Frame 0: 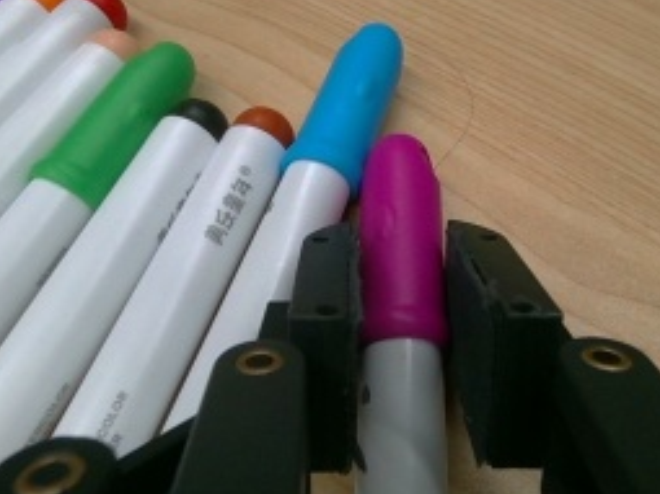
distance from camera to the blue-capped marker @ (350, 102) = 4.2 in.
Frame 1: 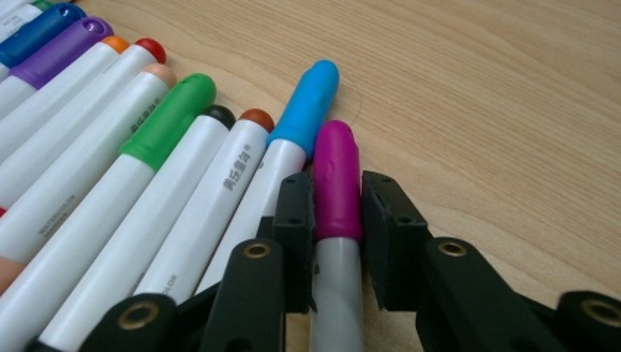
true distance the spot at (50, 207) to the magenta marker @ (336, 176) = 3.6 in.
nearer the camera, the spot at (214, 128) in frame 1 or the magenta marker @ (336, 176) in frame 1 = The magenta marker @ (336, 176) in frame 1.
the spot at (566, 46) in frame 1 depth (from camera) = 6.4 in.
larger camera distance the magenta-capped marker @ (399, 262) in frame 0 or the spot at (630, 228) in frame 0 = The spot at (630, 228) in frame 0.
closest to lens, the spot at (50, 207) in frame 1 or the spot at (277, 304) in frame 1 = The spot at (277, 304) in frame 1.
